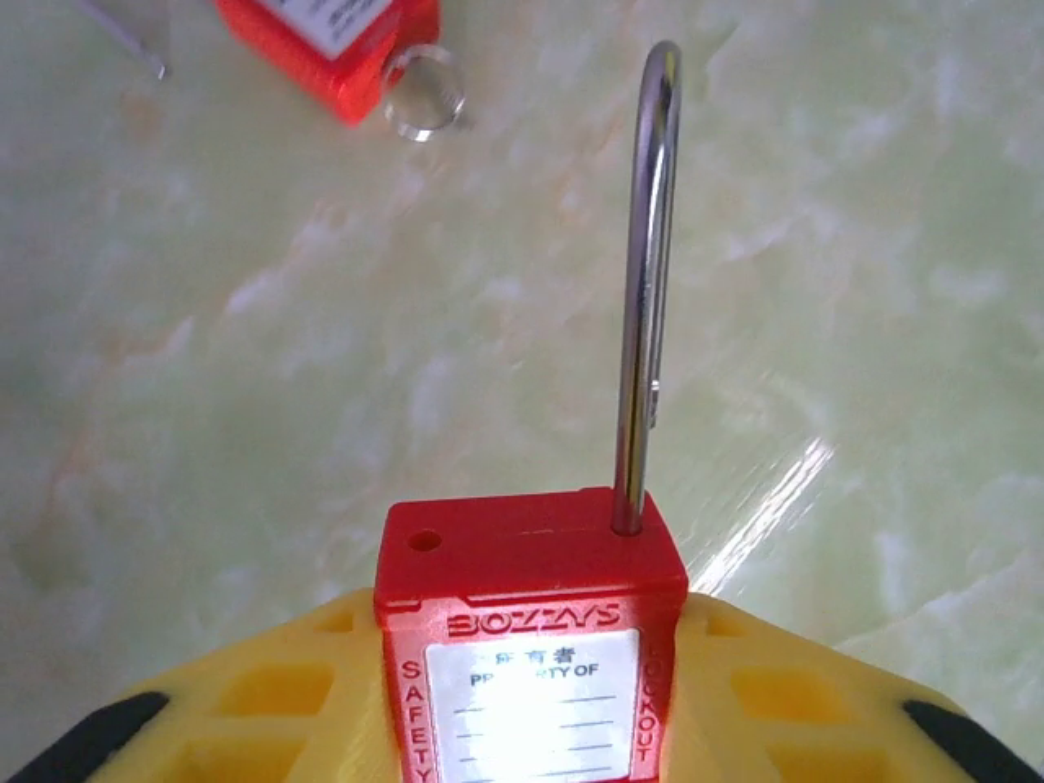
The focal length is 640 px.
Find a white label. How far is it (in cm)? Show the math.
Pixel: (530, 708)
Opposite edges: (434, 715), (634, 704)
Size in pixels = √((634 − 434)² + (715 − 704)²) = 200 px
True size ≈ 2.5 cm
Distance from the camera = focal length × true size ÷ size in pixels = 640 × 2.5 ÷ 200 = 8.0 cm
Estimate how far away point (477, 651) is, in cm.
7.7
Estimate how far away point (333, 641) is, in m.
0.074
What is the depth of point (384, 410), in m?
0.172
